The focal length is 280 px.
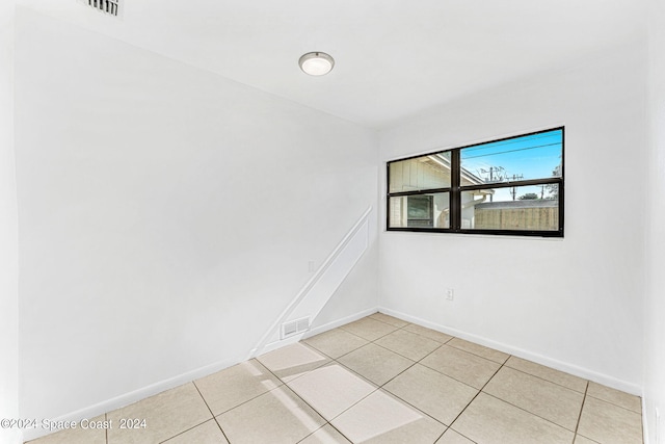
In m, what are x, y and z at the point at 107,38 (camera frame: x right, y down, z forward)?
(-1.50, -1.22, 1.88)

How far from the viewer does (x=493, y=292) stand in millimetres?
2773

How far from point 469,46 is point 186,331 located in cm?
303

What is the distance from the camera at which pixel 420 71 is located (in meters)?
2.37

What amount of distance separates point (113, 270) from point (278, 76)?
1951 mm

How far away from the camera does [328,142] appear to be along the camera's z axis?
10.7ft

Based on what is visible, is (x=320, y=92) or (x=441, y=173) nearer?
(x=320, y=92)

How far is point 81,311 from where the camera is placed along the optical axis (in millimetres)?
1799

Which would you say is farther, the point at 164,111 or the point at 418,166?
the point at 418,166

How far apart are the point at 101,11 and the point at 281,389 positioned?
108 inches

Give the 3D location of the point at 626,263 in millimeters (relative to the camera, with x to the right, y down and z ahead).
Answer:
(2154, 305, 2068)

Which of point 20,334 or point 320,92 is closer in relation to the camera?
point 20,334

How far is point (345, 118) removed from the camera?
3387mm

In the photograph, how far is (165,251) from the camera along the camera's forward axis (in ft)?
6.97

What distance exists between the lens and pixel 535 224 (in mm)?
2523

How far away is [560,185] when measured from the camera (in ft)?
7.80

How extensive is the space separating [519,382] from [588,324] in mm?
717

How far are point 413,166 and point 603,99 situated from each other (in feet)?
5.81

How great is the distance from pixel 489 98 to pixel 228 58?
2.42m

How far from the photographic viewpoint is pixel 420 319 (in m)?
3.37

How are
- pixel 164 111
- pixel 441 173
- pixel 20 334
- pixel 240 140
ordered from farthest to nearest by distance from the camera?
pixel 441 173
pixel 240 140
pixel 164 111
pixel 20 334

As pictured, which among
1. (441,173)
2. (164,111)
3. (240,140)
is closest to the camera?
(164,111)

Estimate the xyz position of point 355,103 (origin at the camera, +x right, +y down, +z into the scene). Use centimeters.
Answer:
(25, -126, 300)
